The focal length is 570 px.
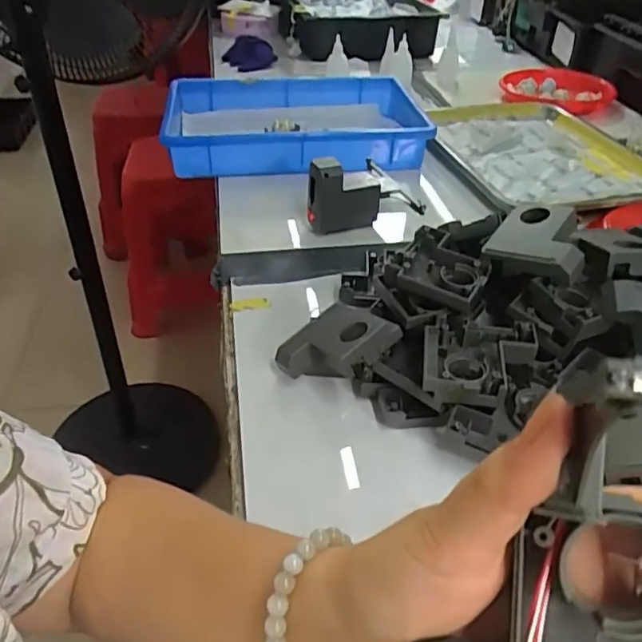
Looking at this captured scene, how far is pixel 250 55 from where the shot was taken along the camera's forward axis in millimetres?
1327

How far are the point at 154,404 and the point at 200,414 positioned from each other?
0.126 m

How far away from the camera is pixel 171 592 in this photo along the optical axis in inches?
9.92

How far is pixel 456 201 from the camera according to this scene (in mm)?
815

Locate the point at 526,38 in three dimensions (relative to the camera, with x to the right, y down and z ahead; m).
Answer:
(0.511, -0.702, 1.428)

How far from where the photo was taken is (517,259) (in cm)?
46.8

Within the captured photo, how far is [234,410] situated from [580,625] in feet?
1.113

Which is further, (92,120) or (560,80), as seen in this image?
(92,120)

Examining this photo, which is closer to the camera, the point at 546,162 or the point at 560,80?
the point at 546,162

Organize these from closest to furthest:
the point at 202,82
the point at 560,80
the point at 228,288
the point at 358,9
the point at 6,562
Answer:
1. the point at 6,562
2. the point at 228,288
3. the point at 202,82
4. the point at 560,80
5. the point at 358,9

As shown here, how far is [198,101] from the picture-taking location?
0.981m

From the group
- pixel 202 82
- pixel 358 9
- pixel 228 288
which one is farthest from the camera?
pixel 358 9

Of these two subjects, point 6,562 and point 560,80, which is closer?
point 6,562

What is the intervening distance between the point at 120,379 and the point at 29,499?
1.254 metres

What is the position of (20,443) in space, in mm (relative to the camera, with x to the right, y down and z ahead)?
(-145, 59, 277)

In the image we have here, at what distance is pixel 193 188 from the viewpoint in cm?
145.2

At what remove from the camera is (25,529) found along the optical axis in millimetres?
259

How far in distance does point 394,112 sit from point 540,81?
342 millimetres

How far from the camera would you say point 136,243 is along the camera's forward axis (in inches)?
69.90

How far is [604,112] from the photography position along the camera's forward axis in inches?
41.19

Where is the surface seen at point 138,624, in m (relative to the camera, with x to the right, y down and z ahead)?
(-0.086, 0.143, 0.271)

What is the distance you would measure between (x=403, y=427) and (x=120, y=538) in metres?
0.228

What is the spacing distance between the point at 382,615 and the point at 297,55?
4.595ft
